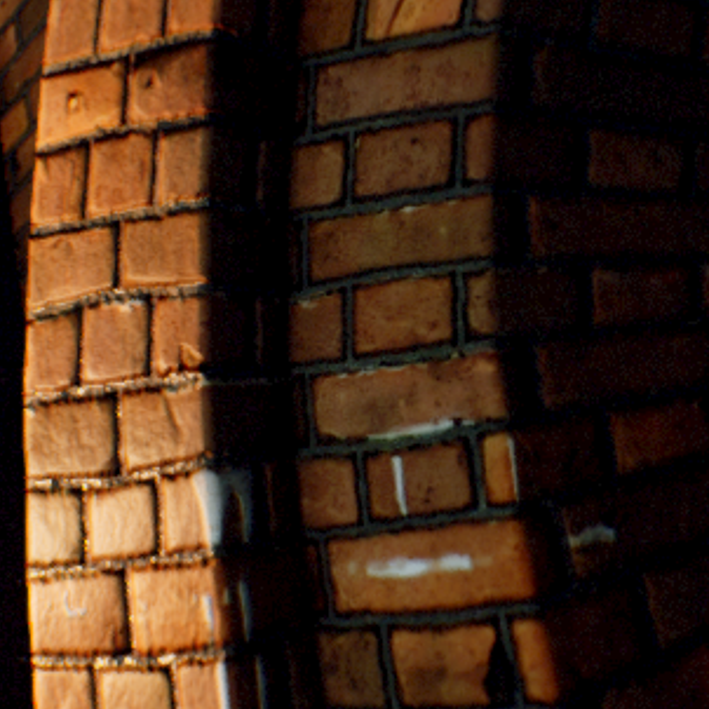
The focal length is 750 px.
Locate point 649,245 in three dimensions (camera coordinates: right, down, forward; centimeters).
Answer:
(36, -13, 86)

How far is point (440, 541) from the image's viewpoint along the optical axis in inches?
31.0

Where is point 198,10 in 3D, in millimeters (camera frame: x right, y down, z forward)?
(-175, -401, 888)

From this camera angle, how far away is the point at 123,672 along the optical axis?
939mm

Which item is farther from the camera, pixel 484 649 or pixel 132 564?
pixel 132 564

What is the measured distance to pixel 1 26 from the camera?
5.41 feet

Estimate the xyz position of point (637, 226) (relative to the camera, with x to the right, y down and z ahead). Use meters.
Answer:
(0.34, -0.15, 0.85)

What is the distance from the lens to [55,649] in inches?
40.9

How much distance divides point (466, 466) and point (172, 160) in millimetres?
499

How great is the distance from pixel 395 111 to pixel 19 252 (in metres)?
0.97

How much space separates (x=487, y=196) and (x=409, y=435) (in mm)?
268

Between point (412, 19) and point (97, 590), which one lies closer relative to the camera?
point (412, 19)

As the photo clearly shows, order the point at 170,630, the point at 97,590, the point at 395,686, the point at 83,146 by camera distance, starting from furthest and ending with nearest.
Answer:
the point at 83,146
the point at 97,590
the point at 170,630
the point at 395,686

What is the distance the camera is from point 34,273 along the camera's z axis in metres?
1.13

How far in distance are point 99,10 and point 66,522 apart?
674mm

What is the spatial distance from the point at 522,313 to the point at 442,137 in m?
0.21

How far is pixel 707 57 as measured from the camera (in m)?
0.90

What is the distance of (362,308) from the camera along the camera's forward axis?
869 mm

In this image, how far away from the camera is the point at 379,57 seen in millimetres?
853

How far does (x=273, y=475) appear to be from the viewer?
0.90 m

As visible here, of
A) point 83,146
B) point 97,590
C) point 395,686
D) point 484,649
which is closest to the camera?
point 484,649

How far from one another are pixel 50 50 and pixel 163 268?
44cm

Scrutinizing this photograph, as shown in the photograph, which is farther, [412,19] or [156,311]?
[156,311]
